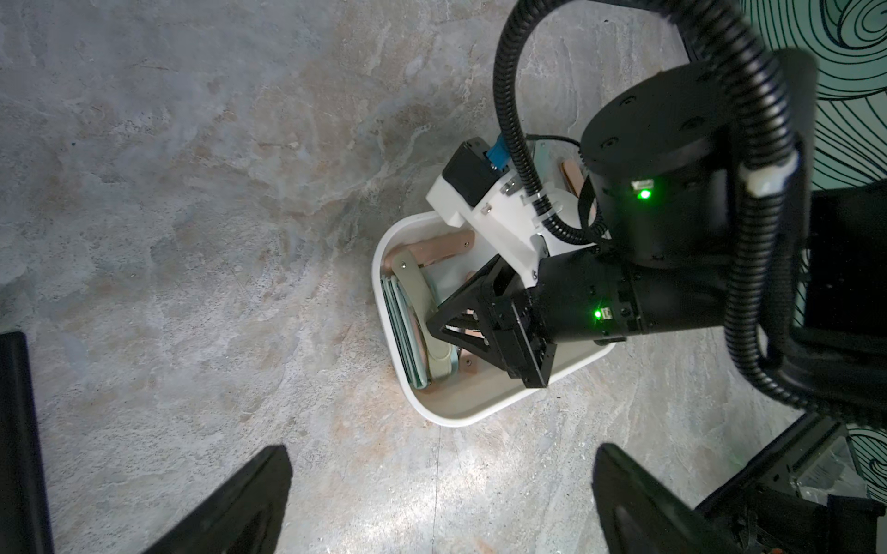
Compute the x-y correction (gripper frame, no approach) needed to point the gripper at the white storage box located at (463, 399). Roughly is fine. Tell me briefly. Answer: You'd move 2 centimeters right and 12 centimeters down.
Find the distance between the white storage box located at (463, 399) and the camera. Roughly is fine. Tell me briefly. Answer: 27 centimeters from the camera.
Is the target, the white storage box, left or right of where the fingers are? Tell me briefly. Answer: For the white storage box, it's right.
